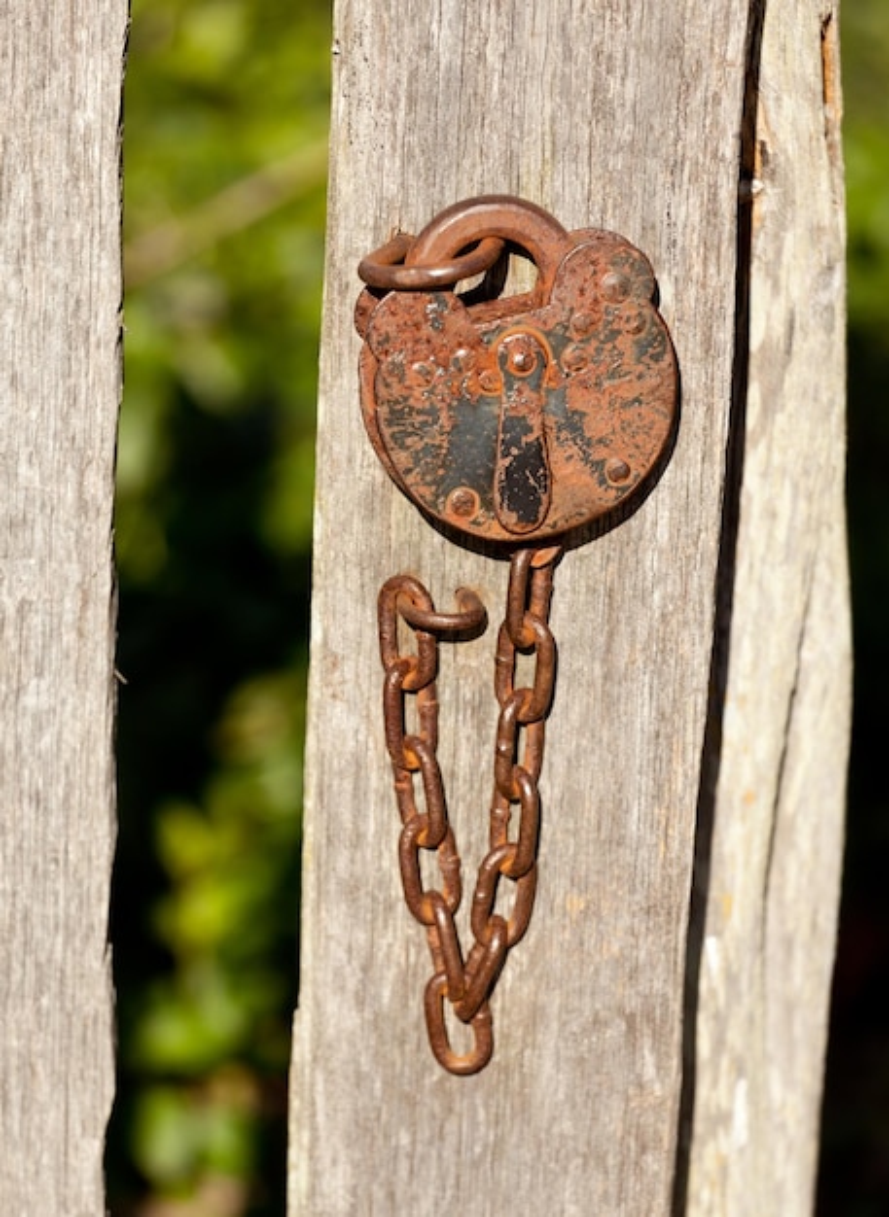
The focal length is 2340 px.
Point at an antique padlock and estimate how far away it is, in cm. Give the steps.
Position in the image: (520, 492)
Edge pixels: (450, 1068), (528, 205)
Span in the image = sqrt((528 - 450)^2 + (1068 - 205)^2) = 867 px
Real span ≈ 20.3 cm
Depth = focal length * real span / span in the image = 2340 * 20.3 / 867 = 54.8 cm
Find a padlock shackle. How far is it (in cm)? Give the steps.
Position in the image: (495, 224)
Edge pixels: (421, 232), (570, 238)
Span in the image = sqrt((570 - 421)^2 + (238 - 232)^2) = 149 px
Real span ≈ 3.5 cm
Depth = focal length * real span / span in the image = 2340 * 3.5 / 149 = 55.0 cm
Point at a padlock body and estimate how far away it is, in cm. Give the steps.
Position in the image: (526, 397)
Edge pixels: (378, 448), (670, 347)
Span in the image = sqrt((670 - 378)^2 + (448 - 347)^2) = 309 px
Real span ≈ 7.2 cm
Depth = focal length * real span / span in the image = 2340 * 7.2 / 309 = 54.5 cm
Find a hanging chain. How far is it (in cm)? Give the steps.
Position in the image: (504, 796)
Edge pixels: (462, 1072), (520, 551)
Span in the image = sqrt((520 - 462)^2 + (1072 - 551)^2) = 524 px
Real span ≈ 13.0 cm
Depth = focal length * real span / span in the image = 2340 * 13.0 / 524 = 58.1 cm
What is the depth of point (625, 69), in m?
0.550
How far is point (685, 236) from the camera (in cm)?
56.0
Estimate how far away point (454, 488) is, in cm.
54.8
